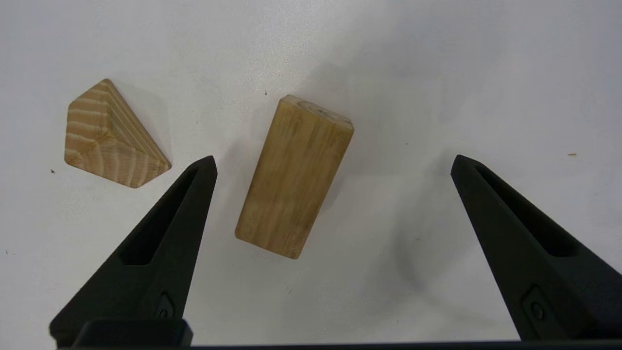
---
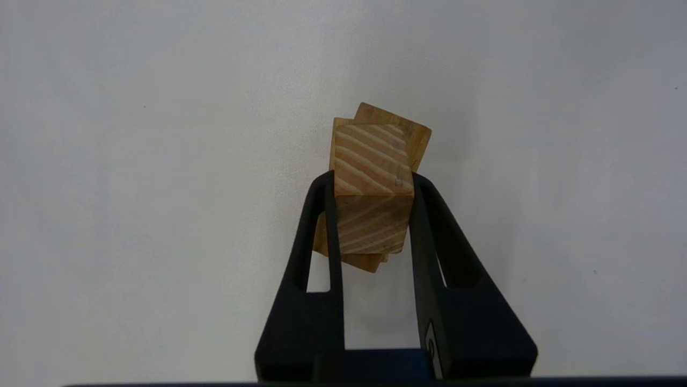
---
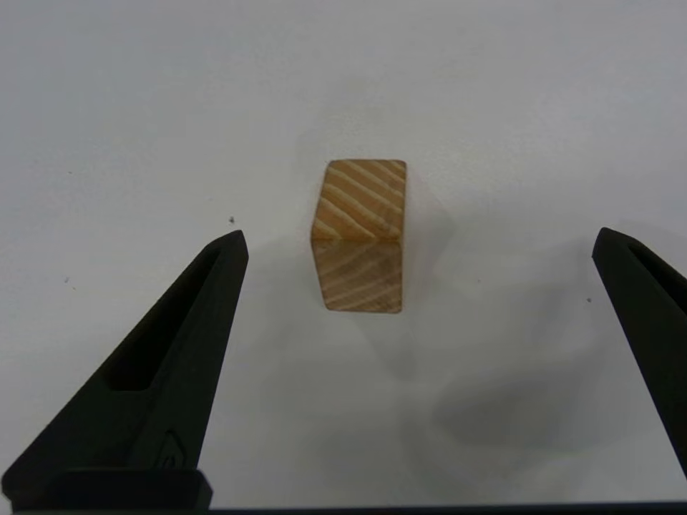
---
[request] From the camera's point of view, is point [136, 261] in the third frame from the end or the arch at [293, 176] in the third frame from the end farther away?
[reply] the arch at [293, 176] in the third frame from the end
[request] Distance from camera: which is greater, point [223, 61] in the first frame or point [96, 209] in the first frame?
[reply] point [96, 209] in the first frame
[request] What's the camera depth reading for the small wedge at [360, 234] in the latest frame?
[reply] 12.4 cm
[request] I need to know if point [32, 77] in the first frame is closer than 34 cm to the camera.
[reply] yes
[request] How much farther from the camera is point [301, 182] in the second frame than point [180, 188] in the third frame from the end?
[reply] 6.8 cm
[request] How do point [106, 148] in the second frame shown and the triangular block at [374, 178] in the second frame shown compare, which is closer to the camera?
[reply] the triangular block at [374, 178] in the second frame shown
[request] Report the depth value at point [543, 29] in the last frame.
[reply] 13.4 cm
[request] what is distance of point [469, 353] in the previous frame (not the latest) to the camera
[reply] 6.6 cm
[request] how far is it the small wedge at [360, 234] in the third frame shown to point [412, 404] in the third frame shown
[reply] 6.1 cm
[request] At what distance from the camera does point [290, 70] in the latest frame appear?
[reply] 14.9 cm
